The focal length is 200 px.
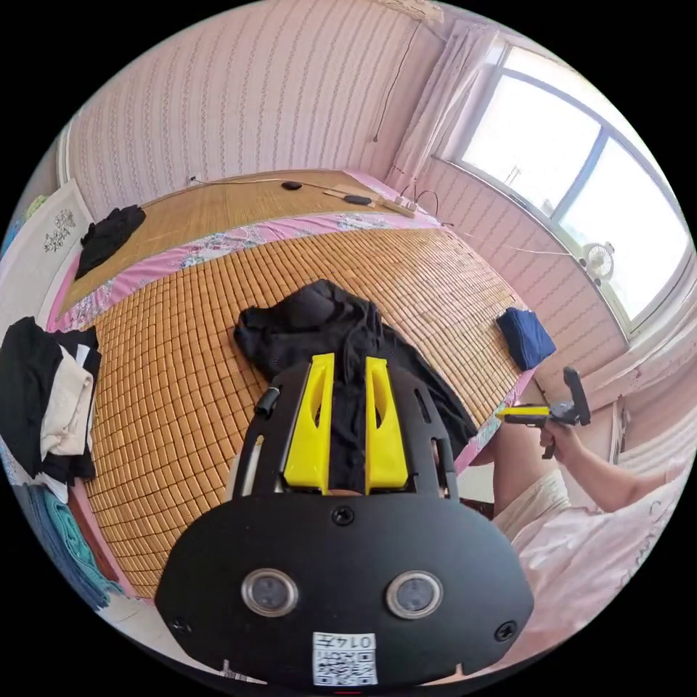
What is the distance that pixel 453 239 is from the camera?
101.1cm

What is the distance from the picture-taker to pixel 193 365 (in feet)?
1.264

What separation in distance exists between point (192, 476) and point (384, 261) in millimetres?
846

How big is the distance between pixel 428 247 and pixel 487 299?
373 mm

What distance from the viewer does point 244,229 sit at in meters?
0.663

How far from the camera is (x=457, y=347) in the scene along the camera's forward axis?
1.914ft

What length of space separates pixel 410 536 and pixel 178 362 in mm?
537

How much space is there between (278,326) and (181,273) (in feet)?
1.409

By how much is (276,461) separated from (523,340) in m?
0.849

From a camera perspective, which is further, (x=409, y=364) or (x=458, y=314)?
(x=458, y=314)

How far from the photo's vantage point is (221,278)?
524 millimetres

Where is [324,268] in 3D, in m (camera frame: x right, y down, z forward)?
(-0.086, -0.285, 0.625)

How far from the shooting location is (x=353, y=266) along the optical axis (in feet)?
2.159

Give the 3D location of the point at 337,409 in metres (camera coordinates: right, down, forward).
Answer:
(-0.029, 0.107, 0.407)

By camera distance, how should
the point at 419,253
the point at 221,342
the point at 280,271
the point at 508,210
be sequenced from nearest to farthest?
the point at 221,342 < the point at 280,271 < the point at 419,253 < the point at 508,210

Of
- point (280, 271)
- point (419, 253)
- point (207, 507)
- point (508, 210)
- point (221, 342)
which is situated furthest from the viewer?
point (508, 210)

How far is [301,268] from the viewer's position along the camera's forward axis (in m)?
0.601

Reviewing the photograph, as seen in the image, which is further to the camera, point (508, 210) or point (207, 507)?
point (508, 210)

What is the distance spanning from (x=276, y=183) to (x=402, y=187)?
1.188 m

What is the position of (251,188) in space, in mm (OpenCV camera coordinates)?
(-598, -1004, 889)

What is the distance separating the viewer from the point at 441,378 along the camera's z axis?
496 millimetres

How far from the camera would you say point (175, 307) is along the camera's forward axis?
43.9 cm

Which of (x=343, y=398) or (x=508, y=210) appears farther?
(x=508, y=210)
